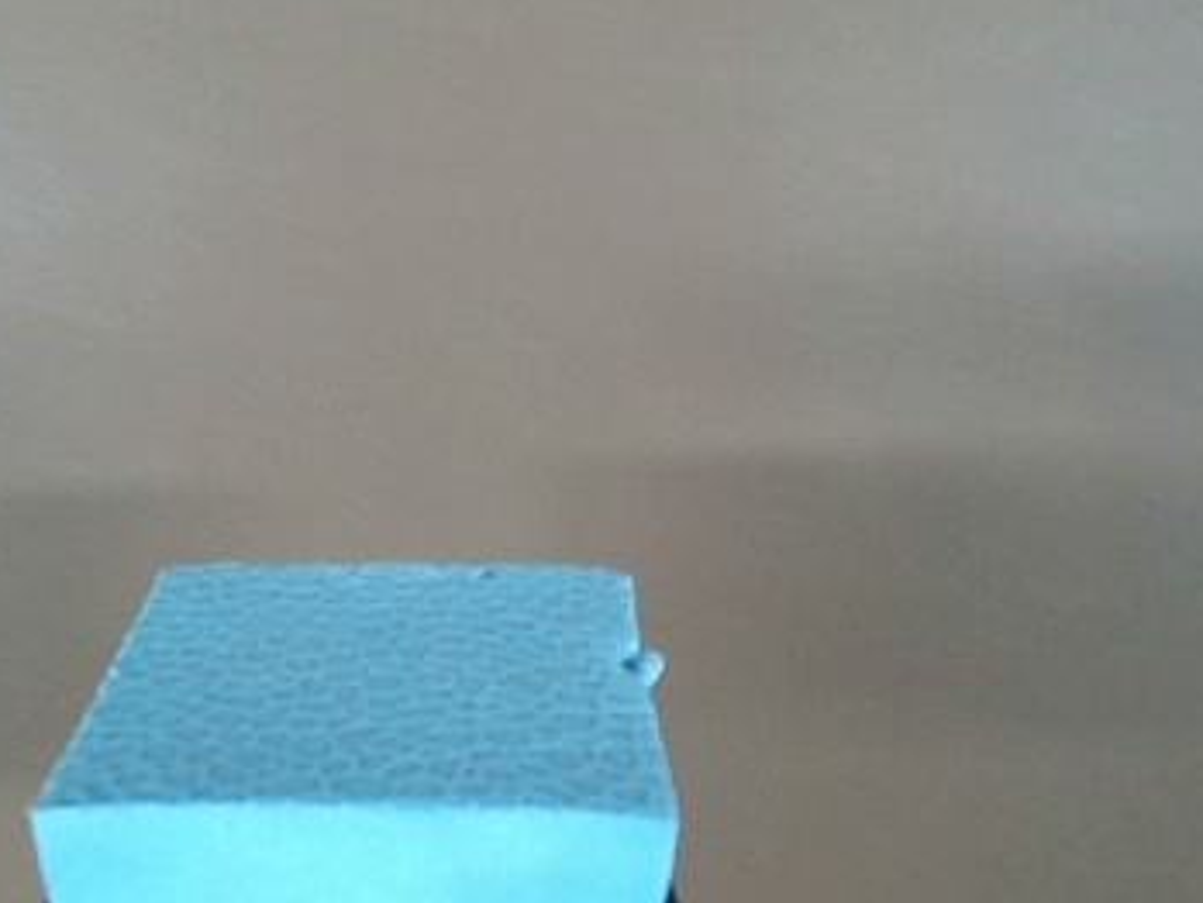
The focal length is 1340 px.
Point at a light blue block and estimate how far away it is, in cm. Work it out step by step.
Pixel: (356, 825)
Opposite edges: (49, 901), (660, 901)
Span in the image = 660 - 49 = 611 px
Physical span ≈ 5.7 cm
Depth = focal length * physical span / span in the image = 1340 * 5.7 / 611 = 12.5 cm
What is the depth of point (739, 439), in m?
0.347
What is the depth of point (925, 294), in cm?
34.1
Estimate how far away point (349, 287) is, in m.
0.344
